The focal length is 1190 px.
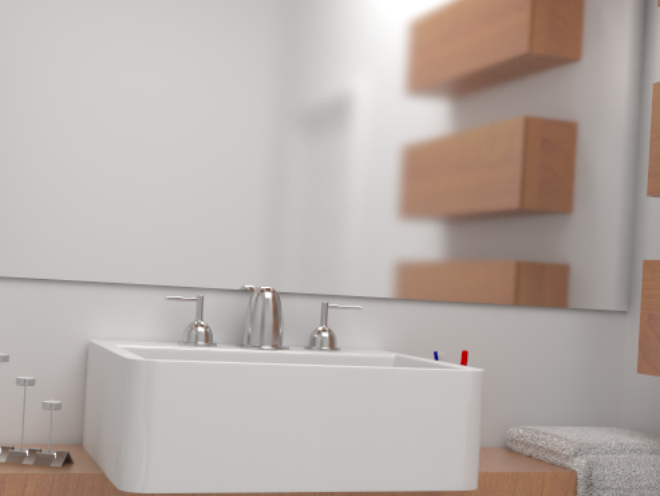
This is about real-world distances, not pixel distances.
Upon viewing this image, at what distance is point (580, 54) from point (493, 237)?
0.50m

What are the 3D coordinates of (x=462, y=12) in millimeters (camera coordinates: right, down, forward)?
(305, -539, 2728)

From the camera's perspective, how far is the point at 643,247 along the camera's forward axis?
2.82 metres

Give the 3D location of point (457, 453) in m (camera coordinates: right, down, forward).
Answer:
(0.23, 0.37, 2.12)

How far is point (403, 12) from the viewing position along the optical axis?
2.68 meters

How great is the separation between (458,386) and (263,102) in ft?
2.66

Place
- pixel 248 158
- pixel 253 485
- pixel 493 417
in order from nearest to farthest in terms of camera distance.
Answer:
pixel 253 485 < pixel 248 158 < pixel 493 417

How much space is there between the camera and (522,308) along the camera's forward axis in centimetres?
278

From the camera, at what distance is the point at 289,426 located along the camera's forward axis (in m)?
2.02

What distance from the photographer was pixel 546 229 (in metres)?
2.79

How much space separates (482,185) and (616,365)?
1.85 feet

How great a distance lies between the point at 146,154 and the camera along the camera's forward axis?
2.49 metres

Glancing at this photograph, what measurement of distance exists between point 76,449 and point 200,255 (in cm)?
47

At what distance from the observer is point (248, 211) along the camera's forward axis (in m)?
2.56

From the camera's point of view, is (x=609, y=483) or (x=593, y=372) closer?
(x=609, y=483)

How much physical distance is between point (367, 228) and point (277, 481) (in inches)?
31.0

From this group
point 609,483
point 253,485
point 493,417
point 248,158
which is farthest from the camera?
point 493,417

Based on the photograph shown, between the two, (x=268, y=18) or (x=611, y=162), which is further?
(x=611, y=162)

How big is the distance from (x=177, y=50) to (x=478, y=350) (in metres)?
0.96

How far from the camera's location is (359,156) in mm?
2643

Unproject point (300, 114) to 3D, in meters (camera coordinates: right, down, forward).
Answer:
(-0.06, -0.29, 2.60)

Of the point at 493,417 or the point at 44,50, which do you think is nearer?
the point at 44,50

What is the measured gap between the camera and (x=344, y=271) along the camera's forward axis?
8.62 feet
